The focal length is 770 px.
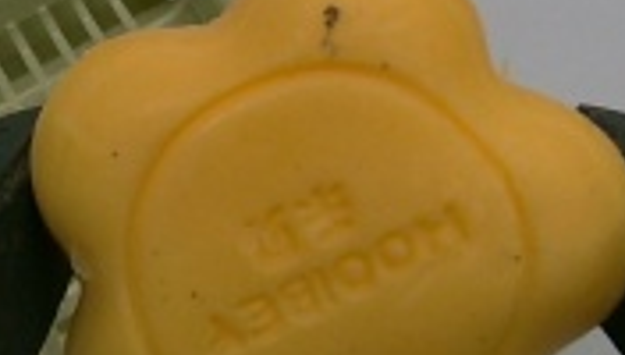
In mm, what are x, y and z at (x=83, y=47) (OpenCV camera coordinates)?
(-61, -34, 196)

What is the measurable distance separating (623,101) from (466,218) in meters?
0.160

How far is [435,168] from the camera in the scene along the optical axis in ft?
0.229

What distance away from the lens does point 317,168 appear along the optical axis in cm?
6.9

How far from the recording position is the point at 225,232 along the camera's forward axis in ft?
0.228

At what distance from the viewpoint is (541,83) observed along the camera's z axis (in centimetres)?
21.3

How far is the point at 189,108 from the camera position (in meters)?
0.070

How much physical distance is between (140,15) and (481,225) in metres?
0.152

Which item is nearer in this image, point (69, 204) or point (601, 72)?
point (69, 204)

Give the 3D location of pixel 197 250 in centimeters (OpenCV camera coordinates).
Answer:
(-1.1, 0.6, 7.0)

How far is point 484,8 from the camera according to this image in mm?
220

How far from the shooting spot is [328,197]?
0.228 ft

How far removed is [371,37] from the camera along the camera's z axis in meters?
0.069

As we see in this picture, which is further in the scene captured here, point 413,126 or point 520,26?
point 520,26

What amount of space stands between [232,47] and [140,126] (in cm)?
1.1

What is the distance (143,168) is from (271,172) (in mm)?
12

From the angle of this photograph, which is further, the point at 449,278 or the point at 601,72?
the point at 601,72

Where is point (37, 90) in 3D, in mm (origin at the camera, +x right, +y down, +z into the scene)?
(-68, -22, 184)

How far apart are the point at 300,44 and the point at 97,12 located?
0.142 meters

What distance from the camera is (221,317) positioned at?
0.070m

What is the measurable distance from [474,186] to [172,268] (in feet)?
0.091
